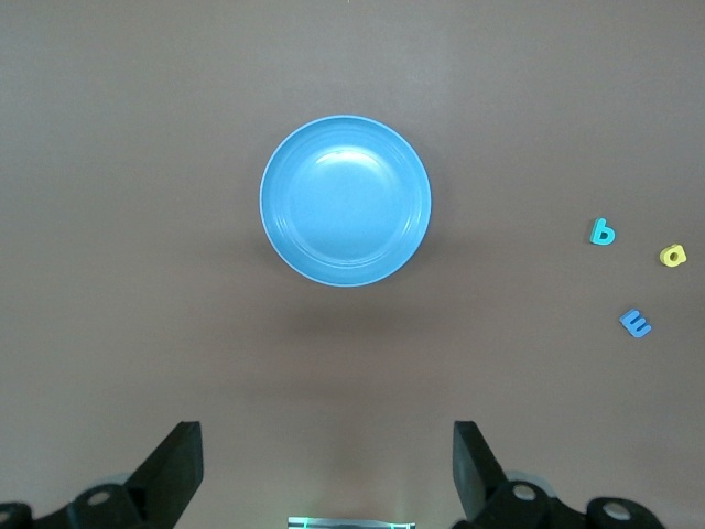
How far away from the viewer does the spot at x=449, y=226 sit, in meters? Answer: 0.520 meters
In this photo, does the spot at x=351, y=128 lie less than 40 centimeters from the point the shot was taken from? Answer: No
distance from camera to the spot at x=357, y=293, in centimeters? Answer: 54.5 centimeters
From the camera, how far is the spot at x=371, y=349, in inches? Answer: 22.3 inches
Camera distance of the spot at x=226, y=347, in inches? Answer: 22.4 inches
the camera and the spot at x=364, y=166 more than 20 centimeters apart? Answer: Yes
